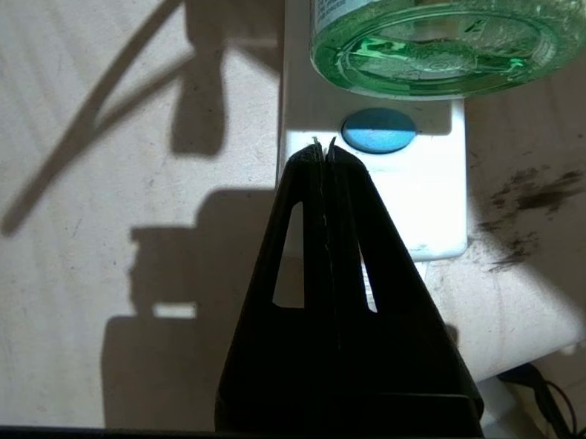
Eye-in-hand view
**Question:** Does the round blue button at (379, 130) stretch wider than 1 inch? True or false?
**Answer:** false

